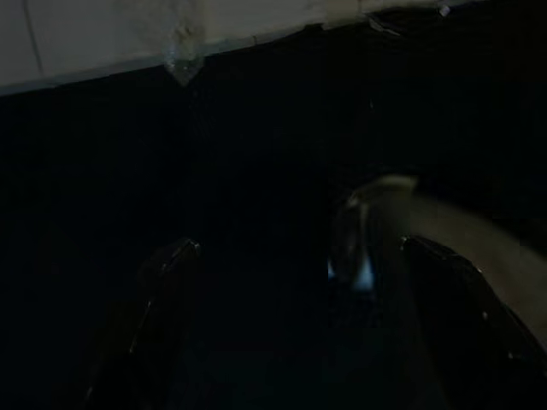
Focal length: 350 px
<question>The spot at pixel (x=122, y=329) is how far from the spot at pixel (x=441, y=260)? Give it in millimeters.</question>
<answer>They're about 76 mm apart.</answer>
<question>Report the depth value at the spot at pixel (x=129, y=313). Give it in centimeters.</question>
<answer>The camera is 7.2 cm from the spot at pixel (x=129, y=313).</answer>
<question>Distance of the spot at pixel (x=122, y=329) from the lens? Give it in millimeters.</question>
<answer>About 68 mm from the camera.</answer>
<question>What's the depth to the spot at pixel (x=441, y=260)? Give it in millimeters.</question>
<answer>About 88 mm from the camera.</answer>
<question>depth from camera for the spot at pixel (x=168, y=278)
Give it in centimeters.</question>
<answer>The camera is 8.4 cm from the spot at pixel (x=168, y=278).</answer>
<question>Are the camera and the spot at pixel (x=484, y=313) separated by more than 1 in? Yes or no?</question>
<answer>Yes</answer>
